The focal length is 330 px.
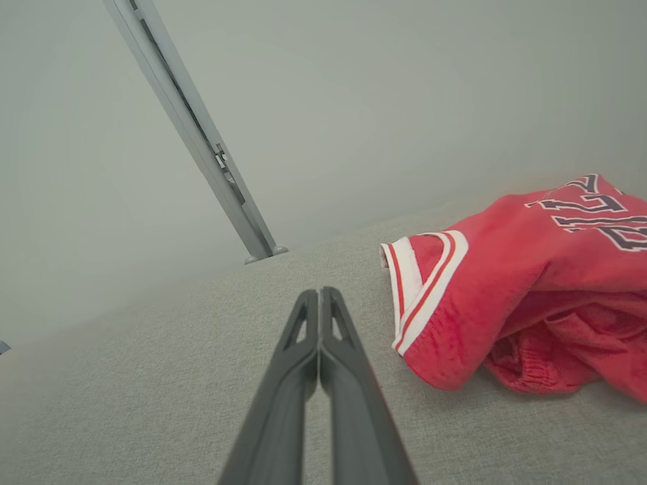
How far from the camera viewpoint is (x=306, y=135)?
0.675 m

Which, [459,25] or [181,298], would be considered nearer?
[181,298]

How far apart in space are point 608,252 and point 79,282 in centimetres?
107.8

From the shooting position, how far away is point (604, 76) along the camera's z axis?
0.591m

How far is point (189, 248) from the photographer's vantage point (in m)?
0.810

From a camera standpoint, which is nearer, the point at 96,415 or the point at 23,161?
the point at 96,415

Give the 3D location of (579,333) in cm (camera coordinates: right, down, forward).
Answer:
(13.5, 4.8, 17.2)

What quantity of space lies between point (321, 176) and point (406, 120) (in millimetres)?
194

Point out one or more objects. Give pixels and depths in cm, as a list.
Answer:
- crumpled garment (559, 283): 16.6 cm

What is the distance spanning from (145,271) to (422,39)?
0.802m

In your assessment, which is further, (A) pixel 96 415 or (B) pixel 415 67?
(B) pixel 415 67

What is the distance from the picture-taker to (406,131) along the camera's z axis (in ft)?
2.167

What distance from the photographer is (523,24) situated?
0.565 meters

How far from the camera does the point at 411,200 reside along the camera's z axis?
2.389 feet

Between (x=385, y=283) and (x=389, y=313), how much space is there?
0.045 meters

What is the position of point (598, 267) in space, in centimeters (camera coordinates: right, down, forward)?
(14.0, 1.3, 16.9)

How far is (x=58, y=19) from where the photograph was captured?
1.913 feet

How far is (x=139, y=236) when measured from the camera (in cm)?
79.4
